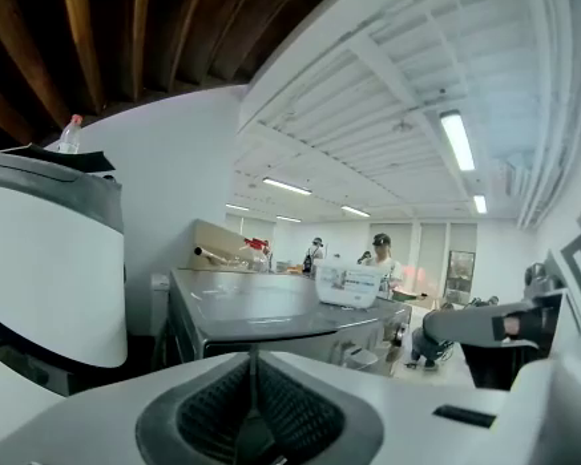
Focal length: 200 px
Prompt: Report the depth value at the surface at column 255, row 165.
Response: roughly 3.82 m

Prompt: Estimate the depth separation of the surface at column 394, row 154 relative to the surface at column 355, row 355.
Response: roughly 2.68 m

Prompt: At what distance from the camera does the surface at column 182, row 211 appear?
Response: roughly 1.46 m

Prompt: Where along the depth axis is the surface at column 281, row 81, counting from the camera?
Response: roughly 1.56 m

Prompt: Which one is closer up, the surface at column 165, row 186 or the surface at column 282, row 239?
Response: the surface at column 165, row 186

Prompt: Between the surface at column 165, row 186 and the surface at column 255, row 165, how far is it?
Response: roughly 2.66 m

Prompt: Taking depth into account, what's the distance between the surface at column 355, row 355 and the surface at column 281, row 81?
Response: roughly 1.96 m

